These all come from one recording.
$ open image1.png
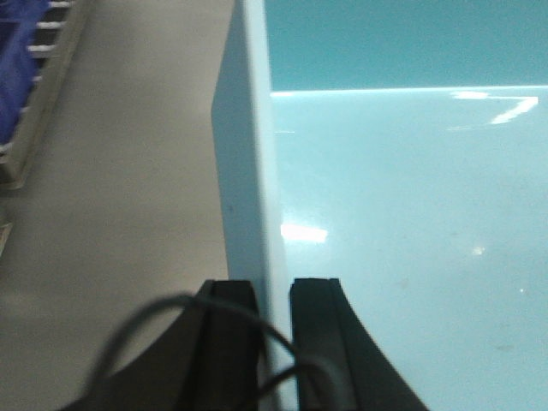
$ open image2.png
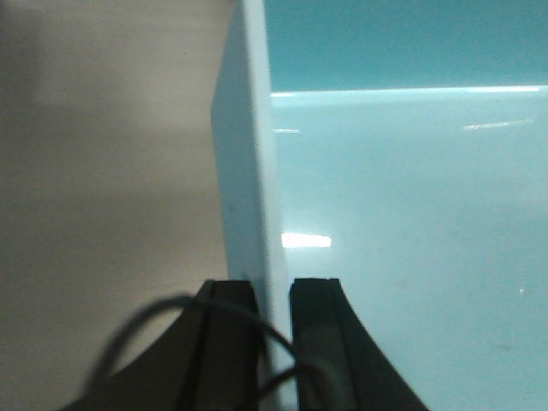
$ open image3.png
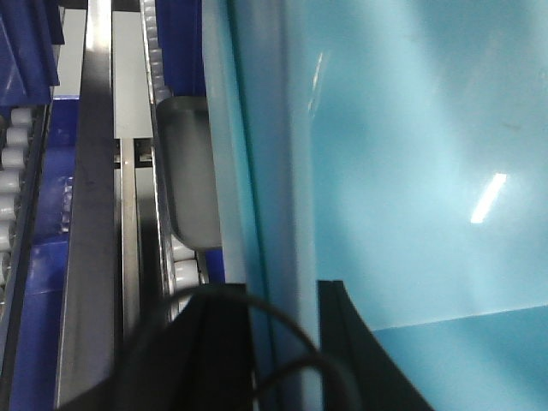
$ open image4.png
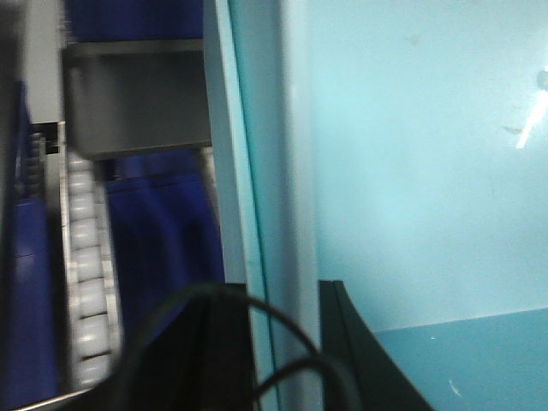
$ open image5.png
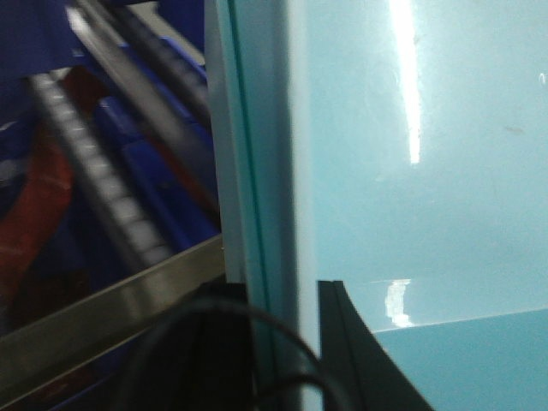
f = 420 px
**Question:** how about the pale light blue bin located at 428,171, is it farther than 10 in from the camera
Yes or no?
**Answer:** No

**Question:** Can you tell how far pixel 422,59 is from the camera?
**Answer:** 6.4 in

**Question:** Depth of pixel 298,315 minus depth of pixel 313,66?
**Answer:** -2.8 in

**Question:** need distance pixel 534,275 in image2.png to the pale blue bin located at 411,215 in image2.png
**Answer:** 2.6 in

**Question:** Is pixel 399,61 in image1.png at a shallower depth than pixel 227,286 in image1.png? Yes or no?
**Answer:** No

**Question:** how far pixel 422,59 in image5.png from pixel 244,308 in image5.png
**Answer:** 4.8 in

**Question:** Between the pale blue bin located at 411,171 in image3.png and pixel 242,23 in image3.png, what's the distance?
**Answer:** 5.2 in

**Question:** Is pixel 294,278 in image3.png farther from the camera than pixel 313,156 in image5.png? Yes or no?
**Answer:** No

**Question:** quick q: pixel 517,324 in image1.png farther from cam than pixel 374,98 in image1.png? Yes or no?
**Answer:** No

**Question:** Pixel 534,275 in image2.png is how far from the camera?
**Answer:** 8.0 in

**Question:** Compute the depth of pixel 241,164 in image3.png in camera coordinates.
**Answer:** 4.2 in

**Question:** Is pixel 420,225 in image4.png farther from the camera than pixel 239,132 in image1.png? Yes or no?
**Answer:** Yes

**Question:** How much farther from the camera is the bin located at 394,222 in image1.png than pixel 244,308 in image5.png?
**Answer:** 4.8 in

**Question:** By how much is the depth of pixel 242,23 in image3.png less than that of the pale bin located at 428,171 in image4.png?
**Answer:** 3.8 in

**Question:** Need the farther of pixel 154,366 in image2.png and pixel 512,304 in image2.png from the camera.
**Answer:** Pixel 512,304 in image2.png

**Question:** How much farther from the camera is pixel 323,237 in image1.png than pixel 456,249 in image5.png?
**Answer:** 1.2 in

